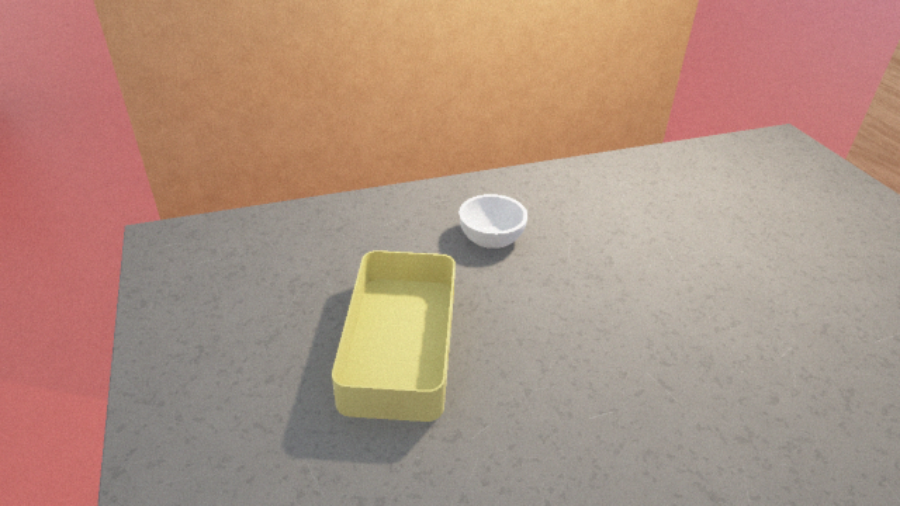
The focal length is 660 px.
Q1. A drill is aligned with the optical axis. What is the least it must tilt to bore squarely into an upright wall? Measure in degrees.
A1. ~38 degrees.

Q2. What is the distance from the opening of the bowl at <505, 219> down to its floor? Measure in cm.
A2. ~3.6 centimeters.

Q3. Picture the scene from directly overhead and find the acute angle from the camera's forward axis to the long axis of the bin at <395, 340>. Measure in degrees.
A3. ~3 degrees.

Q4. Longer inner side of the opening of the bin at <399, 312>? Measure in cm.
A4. ~19.7 centimeters.

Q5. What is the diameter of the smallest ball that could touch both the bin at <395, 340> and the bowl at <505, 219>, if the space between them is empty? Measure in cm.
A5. ~6.6 centimeters.

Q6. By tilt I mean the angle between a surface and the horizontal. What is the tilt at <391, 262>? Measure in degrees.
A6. ~90 degrees.

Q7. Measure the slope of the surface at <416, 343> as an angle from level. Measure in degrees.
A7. ~0 degrees.

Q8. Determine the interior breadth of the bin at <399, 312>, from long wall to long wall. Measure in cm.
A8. ~10.2 centimeters.

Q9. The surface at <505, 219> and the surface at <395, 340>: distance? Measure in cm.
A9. ~24.9 centimeters.

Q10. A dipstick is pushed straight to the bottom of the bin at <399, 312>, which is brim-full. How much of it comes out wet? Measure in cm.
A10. ~4.2 centimeters.

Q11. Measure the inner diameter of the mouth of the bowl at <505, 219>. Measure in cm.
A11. ~7.7 centimeters.

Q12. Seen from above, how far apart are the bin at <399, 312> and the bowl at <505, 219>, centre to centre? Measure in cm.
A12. ~21.7 centimeters.

